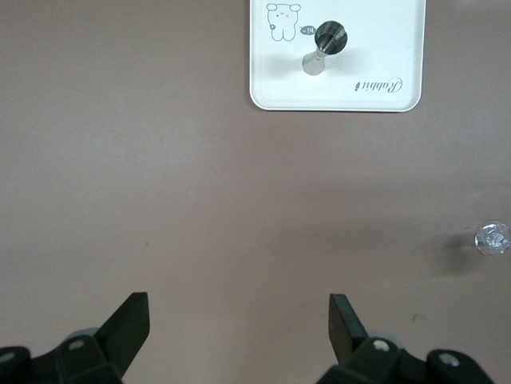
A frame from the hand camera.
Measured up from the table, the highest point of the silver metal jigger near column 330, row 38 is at 12 centimeters.
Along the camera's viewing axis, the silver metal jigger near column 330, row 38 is 43 centimeters out.
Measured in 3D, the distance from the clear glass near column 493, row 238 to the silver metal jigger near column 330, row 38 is 49 centimeters.
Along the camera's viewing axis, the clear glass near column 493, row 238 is 59 centimeters out.
